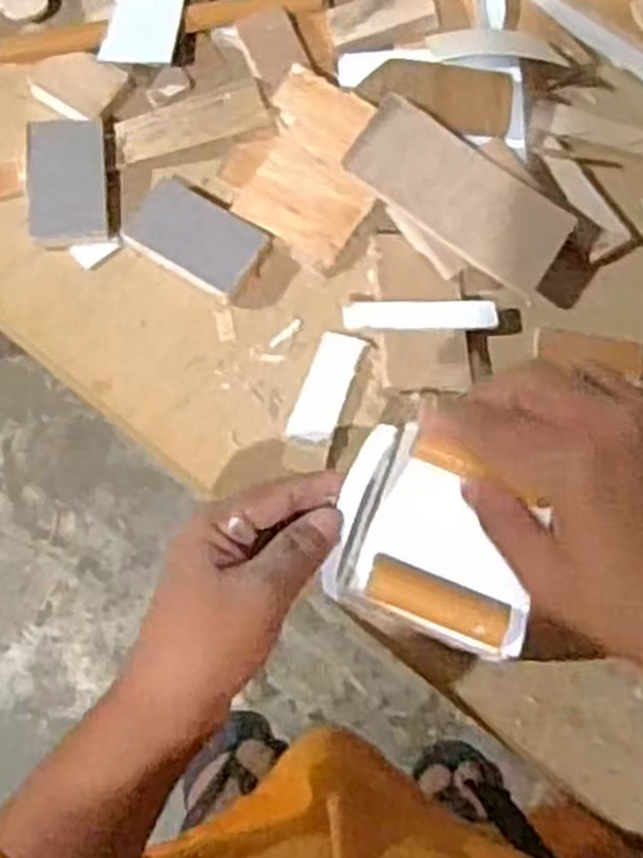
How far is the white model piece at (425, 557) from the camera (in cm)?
41.7
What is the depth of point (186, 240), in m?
0.513
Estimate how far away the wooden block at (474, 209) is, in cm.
50.9
